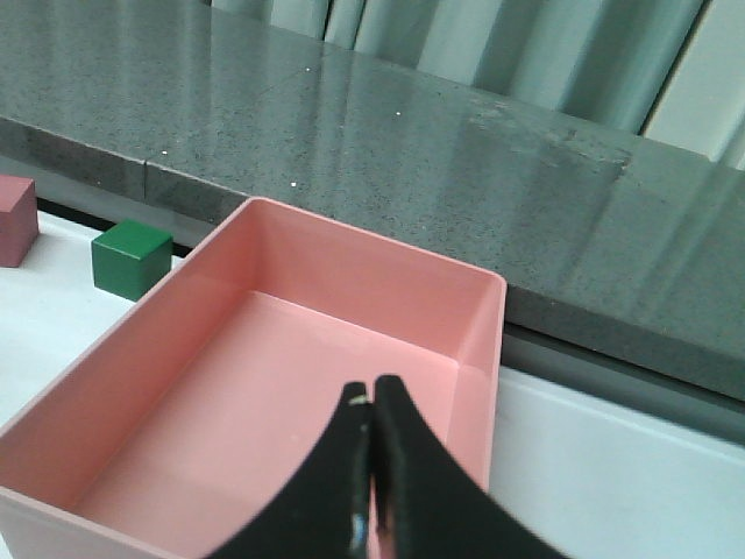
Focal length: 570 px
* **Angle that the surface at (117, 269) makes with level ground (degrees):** 89°
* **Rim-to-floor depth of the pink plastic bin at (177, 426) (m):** 0.093 metres
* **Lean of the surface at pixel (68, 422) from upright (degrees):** 5°
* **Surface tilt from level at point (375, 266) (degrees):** 88°
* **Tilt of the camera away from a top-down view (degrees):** 55°
